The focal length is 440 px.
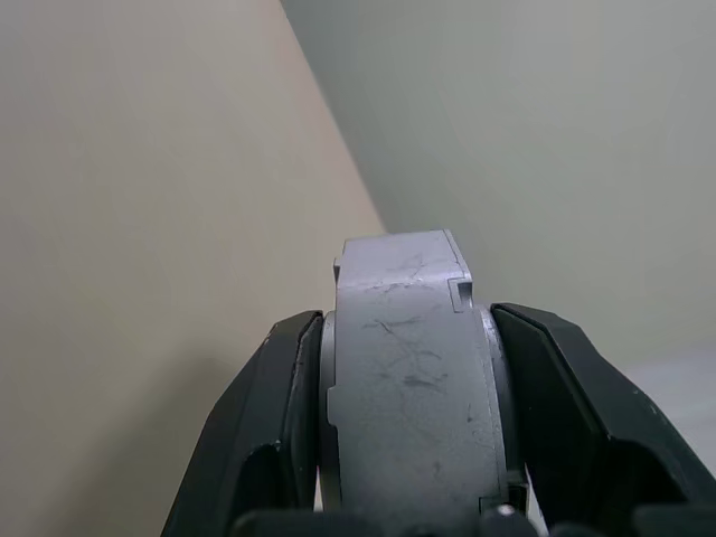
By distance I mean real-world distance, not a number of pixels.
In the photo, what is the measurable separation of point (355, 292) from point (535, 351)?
34 millimetres

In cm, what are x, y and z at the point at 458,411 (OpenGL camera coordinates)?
(1.6, -2.3, -7.3)

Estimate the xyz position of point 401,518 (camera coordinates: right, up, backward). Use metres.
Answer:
(0.006, -0.038, -0.068)

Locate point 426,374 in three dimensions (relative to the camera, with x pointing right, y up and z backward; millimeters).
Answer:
(12, -18, -76)

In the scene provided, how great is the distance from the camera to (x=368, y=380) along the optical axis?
0.076m

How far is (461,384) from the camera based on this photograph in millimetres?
75

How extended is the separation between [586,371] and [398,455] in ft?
0.105

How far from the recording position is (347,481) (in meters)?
0.070

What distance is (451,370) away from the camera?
0.076 m

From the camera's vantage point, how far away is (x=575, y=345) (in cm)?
7.2

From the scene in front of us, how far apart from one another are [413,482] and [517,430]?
0.069 ft

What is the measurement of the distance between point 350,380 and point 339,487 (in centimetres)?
1.7

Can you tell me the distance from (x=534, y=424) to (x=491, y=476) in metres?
0.011

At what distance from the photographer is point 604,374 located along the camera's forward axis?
2.62 inches

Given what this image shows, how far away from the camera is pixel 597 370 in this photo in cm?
6.7

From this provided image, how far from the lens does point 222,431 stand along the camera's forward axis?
0.208 ft

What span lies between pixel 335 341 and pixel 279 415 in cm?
2.0

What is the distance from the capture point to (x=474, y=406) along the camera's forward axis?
73 mm
